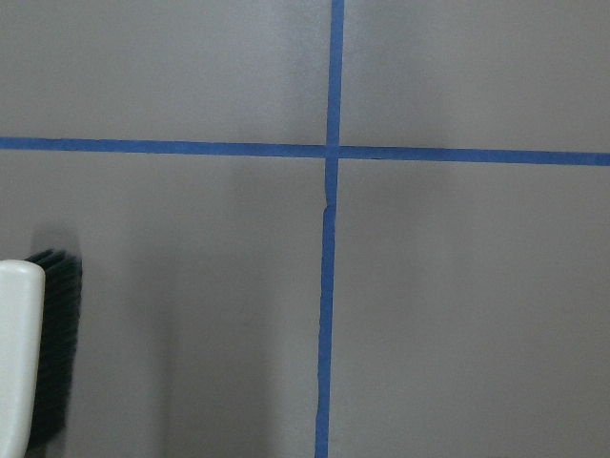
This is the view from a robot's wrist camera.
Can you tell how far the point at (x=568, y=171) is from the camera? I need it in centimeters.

34.0

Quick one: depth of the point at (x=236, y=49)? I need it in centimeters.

35.0

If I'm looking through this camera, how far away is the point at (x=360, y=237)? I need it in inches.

13.6

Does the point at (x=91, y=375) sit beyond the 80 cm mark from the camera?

no

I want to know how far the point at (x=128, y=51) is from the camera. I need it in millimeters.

354

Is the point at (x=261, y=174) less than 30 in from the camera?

yes

